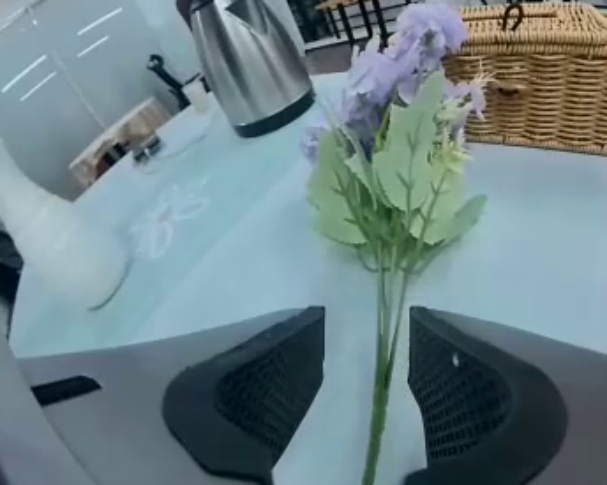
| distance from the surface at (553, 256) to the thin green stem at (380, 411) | 11.8 cm |
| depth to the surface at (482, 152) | 16.9 cm |
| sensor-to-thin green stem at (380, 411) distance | 11.4 cm |
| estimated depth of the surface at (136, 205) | 40.8 cm |
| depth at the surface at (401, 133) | 12.0 cm |
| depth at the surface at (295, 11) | 328.8 cm |
